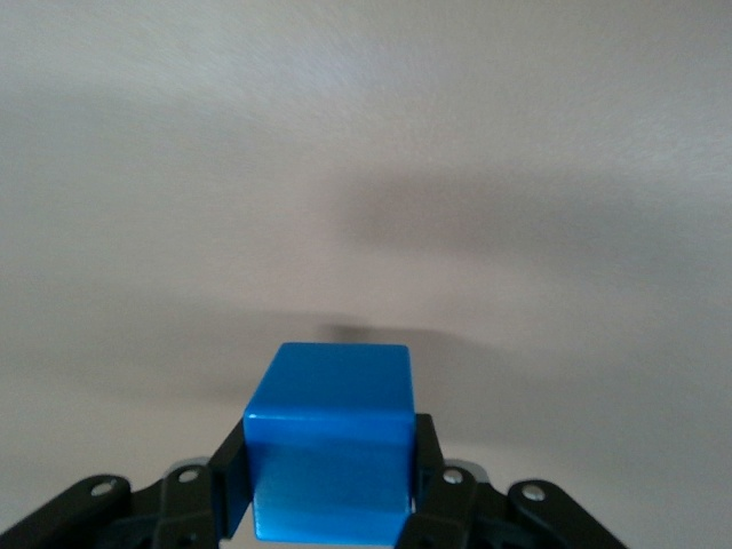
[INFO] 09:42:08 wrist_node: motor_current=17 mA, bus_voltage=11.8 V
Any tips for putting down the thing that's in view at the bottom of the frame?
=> Lower it until it sits flat on the surface, then open the jaws slowly so it doesn't tip.
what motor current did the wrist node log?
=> The wrist node logged a motor current of 17 mA.
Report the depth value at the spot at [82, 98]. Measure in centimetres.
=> 17.9 centimeters
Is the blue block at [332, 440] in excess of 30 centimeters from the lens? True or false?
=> false
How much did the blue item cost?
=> Can't tell from a photo
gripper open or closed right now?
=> Closed on an object
